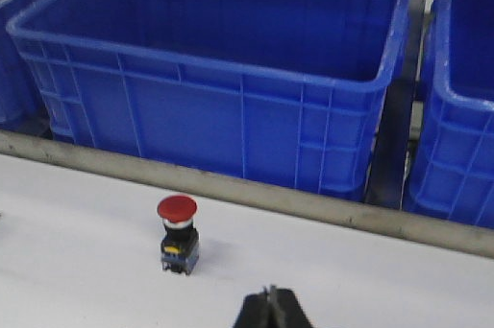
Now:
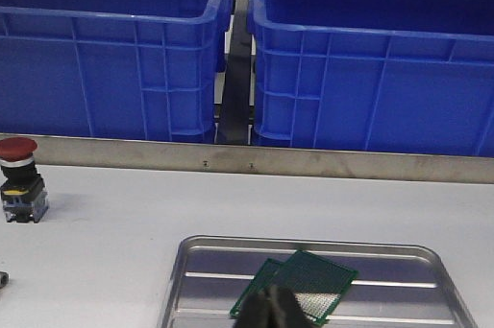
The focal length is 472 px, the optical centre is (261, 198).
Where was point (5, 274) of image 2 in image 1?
out of view
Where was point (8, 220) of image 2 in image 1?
[163, 268]
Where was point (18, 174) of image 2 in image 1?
[178, 233]
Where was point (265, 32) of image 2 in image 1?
[445, 105]
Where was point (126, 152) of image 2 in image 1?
[273, 196]
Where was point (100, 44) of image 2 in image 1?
[265, 101]
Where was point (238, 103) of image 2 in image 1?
[394, 146]
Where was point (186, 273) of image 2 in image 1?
out of view
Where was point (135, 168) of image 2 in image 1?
[280, 212]
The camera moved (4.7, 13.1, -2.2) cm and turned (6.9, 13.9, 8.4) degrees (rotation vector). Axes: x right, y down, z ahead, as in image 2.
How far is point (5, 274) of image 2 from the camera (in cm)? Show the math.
In image 1: out of view, so can't triangulate
Depth by eye: about 38.3 cm
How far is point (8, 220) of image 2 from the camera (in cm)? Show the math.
In image 1: (163, 268)
Lens distortion: small
Corrected for the turn = (163, 268) rotated by (-6.9, -13.9, -8.4) degrees = (48, 360)
Shift in y = 360 - 220 = 140 px
Pixels from centre = 360 - 198 = 162 px
Depth = (focal length * move down - pixels from centre * move ahead) / shift = (472 * 13.1 - 162 * (-2.2)) / 140 = (6183.2 - (-356.4)) / 140 = 6539.6 / 140 = 46.7 cm
